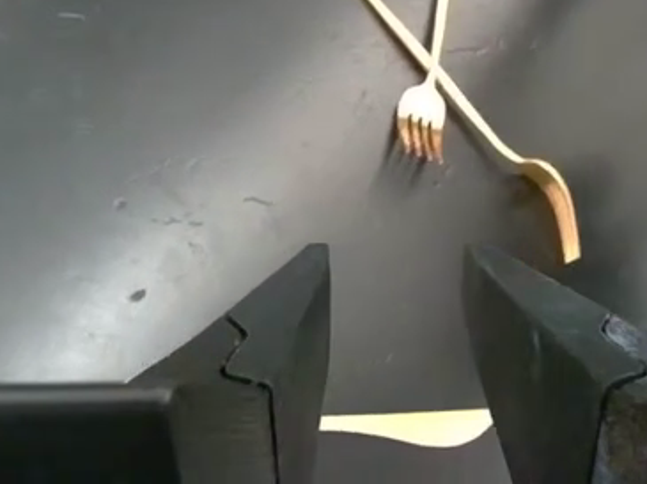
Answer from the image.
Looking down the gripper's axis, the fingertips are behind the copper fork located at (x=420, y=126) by 21.5 cm.
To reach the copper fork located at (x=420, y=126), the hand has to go right.
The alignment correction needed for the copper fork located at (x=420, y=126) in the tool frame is 3.1 cm to the right and 3.2 cm down.
